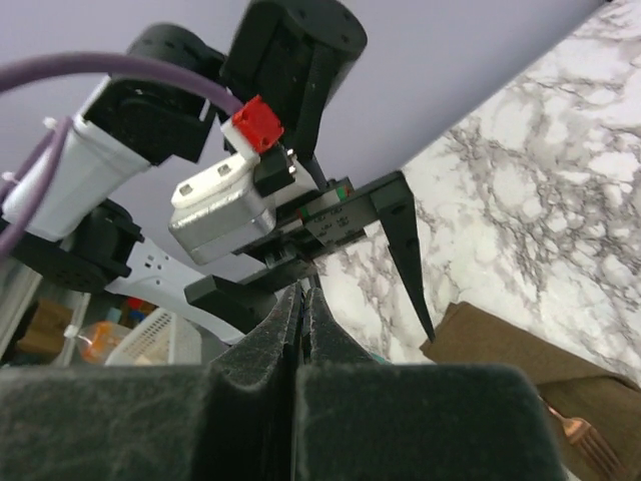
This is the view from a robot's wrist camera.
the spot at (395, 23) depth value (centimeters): 62.6
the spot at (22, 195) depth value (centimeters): 32.8
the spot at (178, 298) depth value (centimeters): 48.2
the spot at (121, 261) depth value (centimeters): 43.5
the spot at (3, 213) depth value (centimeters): 33.5
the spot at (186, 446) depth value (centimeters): 3.2
